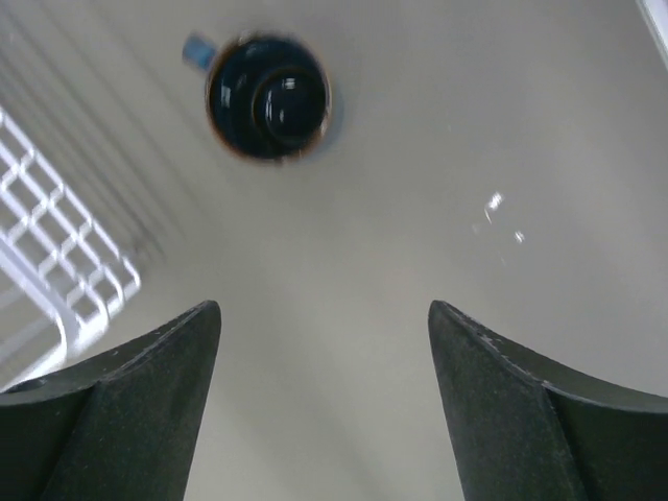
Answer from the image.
the surface at (492,301) ↔ the surface at (415,150) distance: 11.8 centimetres
the surface at (398,332)/the surface at (280,158) closer to camera: the surface at (280,158)
more distant: the surface at (502,212) or the surface at (295,448): the surface at (295,448)
true distance the surface at (398,332) to the surface at (295,448): 13.2 centimetres
line length the surface at (280,158) to the surface at (502,212): 15.4 centimetres
the surface at (574,18) depth estimate: 24.5 centimetres
